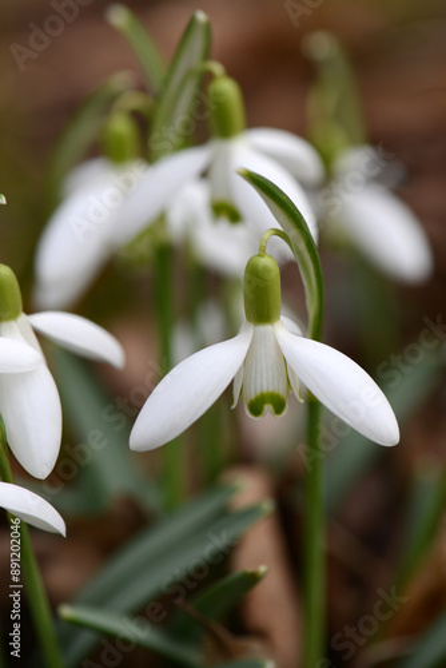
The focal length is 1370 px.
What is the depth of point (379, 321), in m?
0.264
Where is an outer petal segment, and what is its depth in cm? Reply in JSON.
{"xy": [78, 237], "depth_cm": 19.5}
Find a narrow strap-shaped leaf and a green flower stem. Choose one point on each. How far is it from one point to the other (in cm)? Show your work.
Narrow strap-shaped leaf: at (162, 571), depth ≈ 17.7 cm
Green flower stem: at (166, 354), depth ≈ 19.1 cm
Offset across the image ≈ 2.8 cm
Depth offset = 19.1 - 17.7 = 1.4 cm
Straight-line distance = √(offset across the image² + depth offset²) = √(2.8² + 1.4²) = 3.1 cm
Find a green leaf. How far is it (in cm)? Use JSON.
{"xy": [295, 243], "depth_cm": 14.8}
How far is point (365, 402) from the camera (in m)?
0.140
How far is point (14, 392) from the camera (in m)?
0.146
